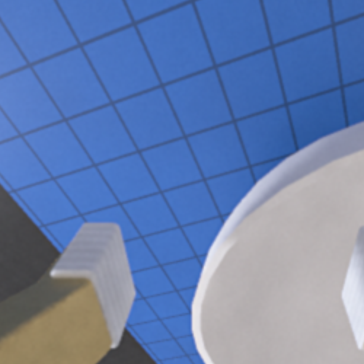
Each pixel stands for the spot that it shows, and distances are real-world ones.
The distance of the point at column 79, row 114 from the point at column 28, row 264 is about 10.9 centimeters.
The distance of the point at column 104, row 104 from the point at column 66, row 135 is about 2.5 centimeters.
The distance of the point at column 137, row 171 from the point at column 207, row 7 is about 7.8 centimeters.
